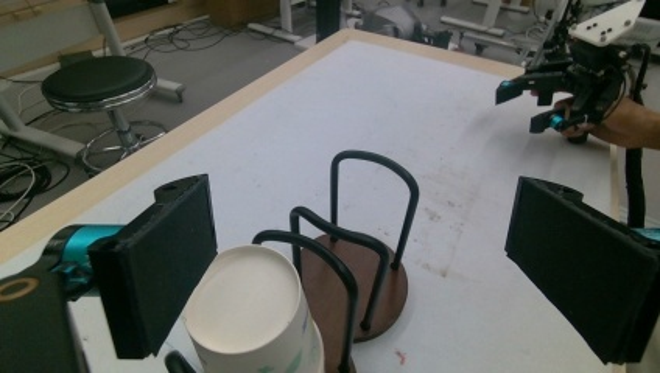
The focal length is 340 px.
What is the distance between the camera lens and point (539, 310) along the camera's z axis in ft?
0.980

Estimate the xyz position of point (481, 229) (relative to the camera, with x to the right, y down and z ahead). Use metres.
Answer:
(0.164, 0.047, 0.364)

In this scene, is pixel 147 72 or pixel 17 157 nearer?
pixel 147 72

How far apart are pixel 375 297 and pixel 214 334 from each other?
0.126 m

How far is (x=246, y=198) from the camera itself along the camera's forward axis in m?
0.388

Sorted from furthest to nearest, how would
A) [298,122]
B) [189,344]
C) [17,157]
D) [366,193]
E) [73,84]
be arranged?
1. [17,157]
2. [73,84]
3. [298,122]
4. [366,193]
5. [189,344]

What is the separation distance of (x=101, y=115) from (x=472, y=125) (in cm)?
168.0

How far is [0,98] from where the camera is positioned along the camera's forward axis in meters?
1.338

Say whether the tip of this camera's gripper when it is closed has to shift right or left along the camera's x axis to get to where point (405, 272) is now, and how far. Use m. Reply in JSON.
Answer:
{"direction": "right", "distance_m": 0.060}

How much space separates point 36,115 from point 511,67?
1968mm

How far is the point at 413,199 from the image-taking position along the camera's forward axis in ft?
0.790

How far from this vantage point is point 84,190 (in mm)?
418

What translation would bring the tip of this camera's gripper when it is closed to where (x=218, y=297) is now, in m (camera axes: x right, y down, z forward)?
(-0.061, 0.044, 0.041)

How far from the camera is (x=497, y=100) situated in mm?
459

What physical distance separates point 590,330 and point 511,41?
102.55 inches

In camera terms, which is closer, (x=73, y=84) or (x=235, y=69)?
(x=73, y=84)

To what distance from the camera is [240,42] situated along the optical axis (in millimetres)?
2237

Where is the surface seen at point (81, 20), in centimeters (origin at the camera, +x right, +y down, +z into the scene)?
(-110.6, -73.7, 149.1)

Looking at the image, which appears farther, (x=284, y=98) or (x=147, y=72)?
(x=147, y=72)

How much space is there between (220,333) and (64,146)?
155.0 cm

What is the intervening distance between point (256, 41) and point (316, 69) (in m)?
1.864

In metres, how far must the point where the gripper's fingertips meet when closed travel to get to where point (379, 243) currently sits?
0.087

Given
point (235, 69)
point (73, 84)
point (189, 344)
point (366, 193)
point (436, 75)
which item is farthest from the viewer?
point (235, 69)

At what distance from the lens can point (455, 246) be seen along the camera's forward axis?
34.7cm

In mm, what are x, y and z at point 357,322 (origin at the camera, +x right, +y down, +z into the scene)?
(22, 112, 275)

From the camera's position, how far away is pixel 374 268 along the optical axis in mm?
313

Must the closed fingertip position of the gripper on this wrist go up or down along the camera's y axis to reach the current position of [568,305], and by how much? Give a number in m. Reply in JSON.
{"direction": "down", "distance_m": 0.020}
